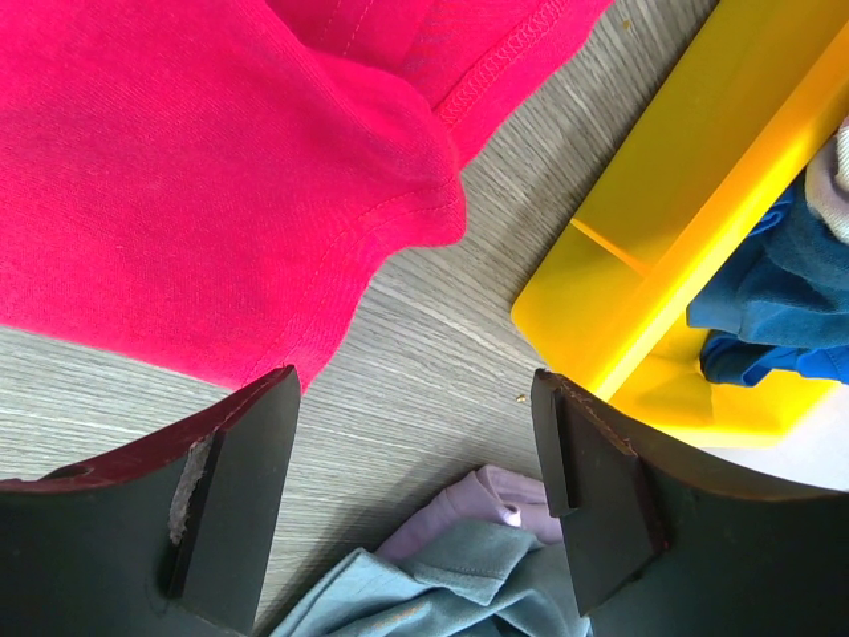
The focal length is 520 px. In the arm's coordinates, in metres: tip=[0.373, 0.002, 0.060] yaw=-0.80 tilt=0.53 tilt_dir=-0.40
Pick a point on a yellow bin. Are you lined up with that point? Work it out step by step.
Yellow bin: at (752, 98)
Going straight down, the gripper lands at: (358, 300)
Error right in the image ≈ 0.114 m
Error up in the image ≈ 0.063 m
Image right, in the arm's axes = (cos(yaw), sin(yaw)) = (cos(-0.80), sin(-0.80)) = (0.697, -0.717)
Image up, in the arm's axes = (-sin(yaw), cos(yaw)) = (0.717, 0.697)
Move = error right × image right + error up × image up = 0.114 × (0.697, -0.717) + 0.063 × (0.717, 0.697) = (0.125, -0.038) m
Goal = tip + move = (0.373, 0.002) + (0.125, -0.038) = (0.498, -0.036) m
Distance to move = √(0.125² + (-0.038)²) = 0.131 m
Lined up (within 0.02 m)? 0.131 ≥ 0.02, so no
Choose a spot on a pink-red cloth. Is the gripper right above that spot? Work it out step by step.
Pink-red cloth: at (219, 162)
Going straight down, the gripper lands at: (358, 300)
Error right in the image ≈ -0.033 m
Error up in the image ≈ 0.056 m
Image right, in the arm's axes = (cos(yaw), sin(yaw)) = (cos(-0.80), sin(-0.80)) = (0.697, -0.717)
Image up, in the arm's axes = (-sin(yaw), cos(yaw)) = (0.717, 0.697)
Move = error right × image right + error up × image up = -0.033 × (0.697, -0.717) + 0.056 × (0.717, 0.697) = (0.017, 0.063) m
Goal = tip + move = (0.373, 0.002) + (0.017, 0.063) = (0.390, 0.065) m
Distance to move = √(0.017² + 0.063²) = 0.065 m
Lined up (within 0.02 m)? 0.065 ≥ 0.02, so no
